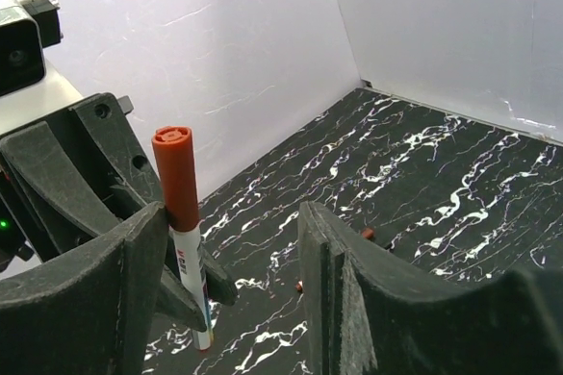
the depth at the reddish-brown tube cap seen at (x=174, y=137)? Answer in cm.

12.6

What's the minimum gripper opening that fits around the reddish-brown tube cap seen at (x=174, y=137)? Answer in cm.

1.1

